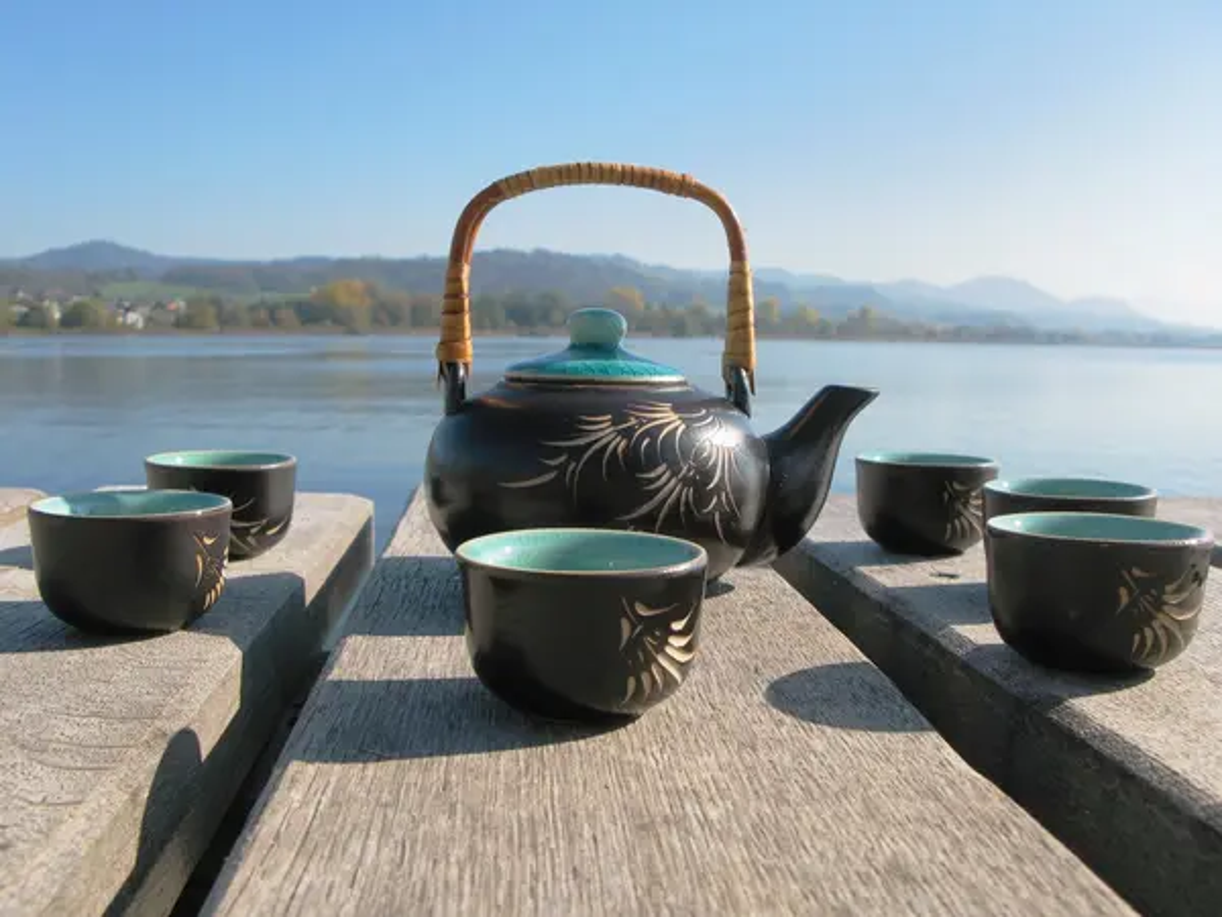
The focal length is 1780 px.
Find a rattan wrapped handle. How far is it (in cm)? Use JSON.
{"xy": [603, 176], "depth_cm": 77.6}
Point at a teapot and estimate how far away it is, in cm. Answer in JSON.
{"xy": [622, 416], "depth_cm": 71.4}
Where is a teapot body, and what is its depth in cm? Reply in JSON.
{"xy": [599, 463], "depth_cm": 70.5}
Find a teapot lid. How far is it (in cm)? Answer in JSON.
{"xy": [595, 357], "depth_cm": 75.5}
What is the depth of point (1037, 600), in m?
0.643
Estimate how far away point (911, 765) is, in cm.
56.3
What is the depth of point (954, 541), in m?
0.849
